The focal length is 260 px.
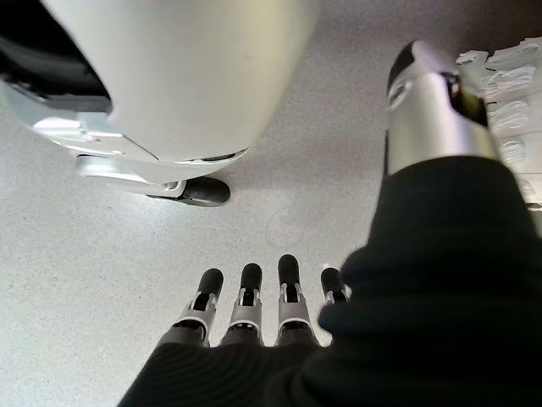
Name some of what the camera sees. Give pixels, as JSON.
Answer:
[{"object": "cushion", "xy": [508, 92]}]

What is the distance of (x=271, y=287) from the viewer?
1.933 feet

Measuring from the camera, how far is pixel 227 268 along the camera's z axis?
1.891 ft

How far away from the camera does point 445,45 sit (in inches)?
22.42
